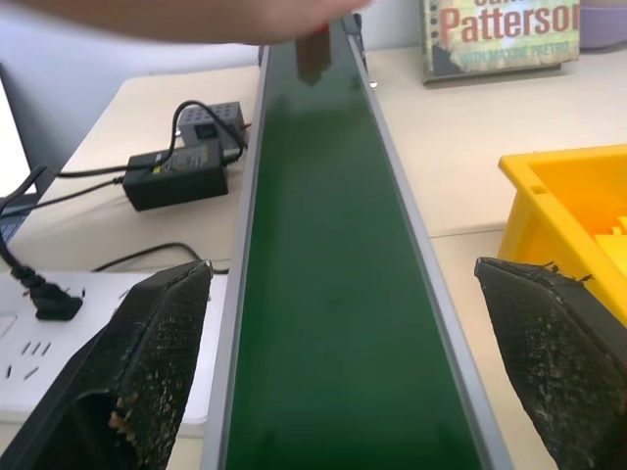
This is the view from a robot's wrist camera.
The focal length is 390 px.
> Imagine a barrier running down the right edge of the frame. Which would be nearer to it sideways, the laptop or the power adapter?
The power adapter
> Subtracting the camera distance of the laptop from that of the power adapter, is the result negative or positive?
Negative
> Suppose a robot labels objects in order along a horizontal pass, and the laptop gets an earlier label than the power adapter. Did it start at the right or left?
Left
